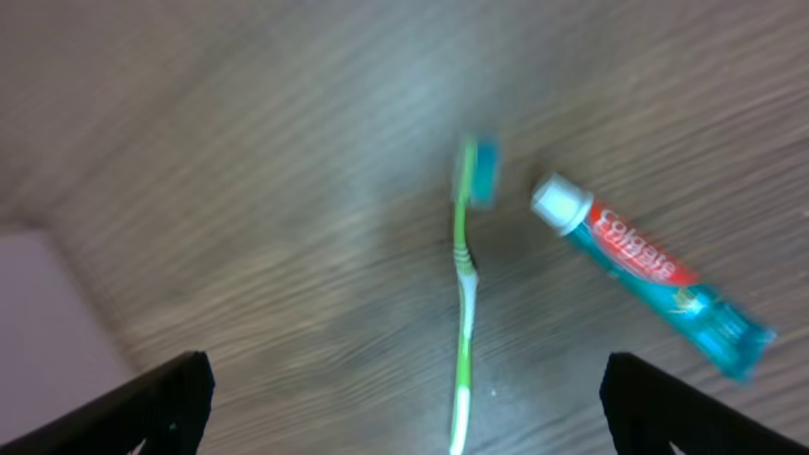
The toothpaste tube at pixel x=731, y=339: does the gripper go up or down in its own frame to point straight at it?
Down.
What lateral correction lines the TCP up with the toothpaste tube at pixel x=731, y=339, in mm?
Right 171 mm.
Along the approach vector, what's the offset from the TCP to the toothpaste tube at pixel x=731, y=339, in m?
0.097 m.
